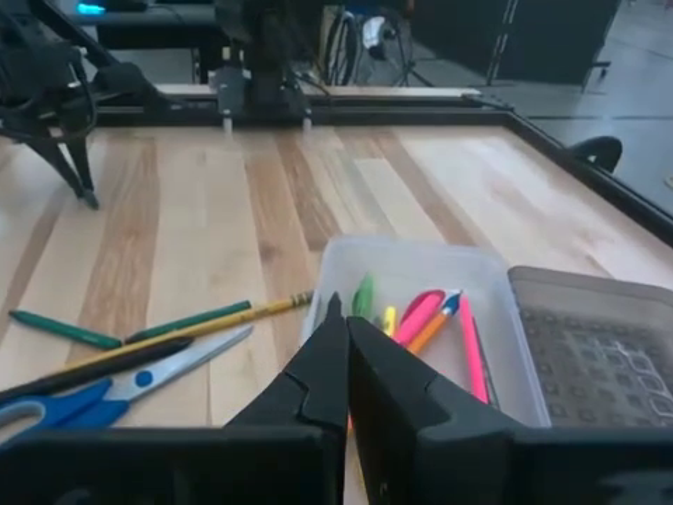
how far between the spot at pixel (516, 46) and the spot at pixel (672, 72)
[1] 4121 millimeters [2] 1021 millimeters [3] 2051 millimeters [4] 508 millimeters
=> [3] 2051 millimeters
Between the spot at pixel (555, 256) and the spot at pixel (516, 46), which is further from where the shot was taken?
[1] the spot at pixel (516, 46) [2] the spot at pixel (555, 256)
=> [1] the spot at pixel (516, 46)
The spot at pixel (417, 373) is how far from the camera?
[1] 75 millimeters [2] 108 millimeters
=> [1] 75 millimeters
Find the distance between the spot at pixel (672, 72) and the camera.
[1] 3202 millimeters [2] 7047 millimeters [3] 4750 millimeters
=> [3] 4750 millimeters
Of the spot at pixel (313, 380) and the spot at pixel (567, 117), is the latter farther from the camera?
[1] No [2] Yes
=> [2] Yes
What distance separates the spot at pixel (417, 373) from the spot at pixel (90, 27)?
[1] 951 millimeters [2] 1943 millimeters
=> [1] 951 millimeters
